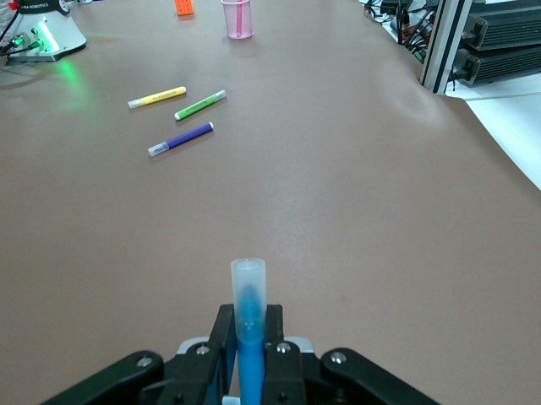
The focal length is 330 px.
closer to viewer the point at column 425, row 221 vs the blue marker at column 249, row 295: The blue marker at column 249, row 295.
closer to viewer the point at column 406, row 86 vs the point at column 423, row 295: The point at column 423, row 295.
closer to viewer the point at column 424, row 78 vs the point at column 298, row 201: The point at column 298, row 201.
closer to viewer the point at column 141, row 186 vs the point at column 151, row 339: The point at column 151, row 339.
